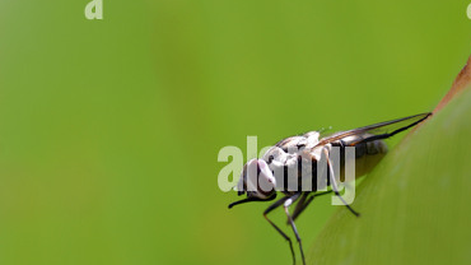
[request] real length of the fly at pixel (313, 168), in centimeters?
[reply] 1.0
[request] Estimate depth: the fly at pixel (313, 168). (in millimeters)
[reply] 47
